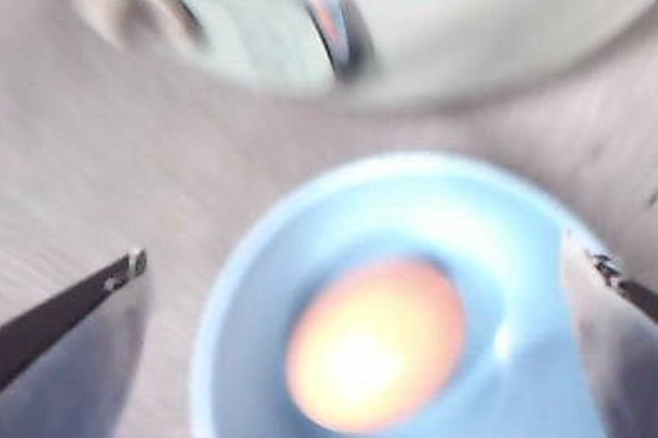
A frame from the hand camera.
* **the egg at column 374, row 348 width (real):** 2.3 inches
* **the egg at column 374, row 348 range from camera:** 8.7 inches
